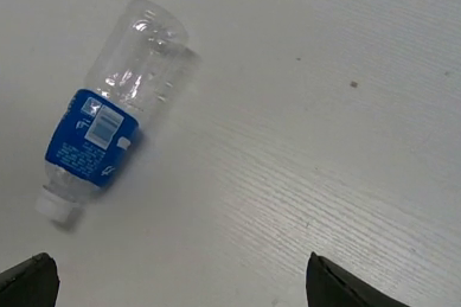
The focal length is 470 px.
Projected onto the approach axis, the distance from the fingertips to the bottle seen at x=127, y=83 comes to 308 millimetres.
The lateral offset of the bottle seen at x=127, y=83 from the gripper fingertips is 68 millimetres left.
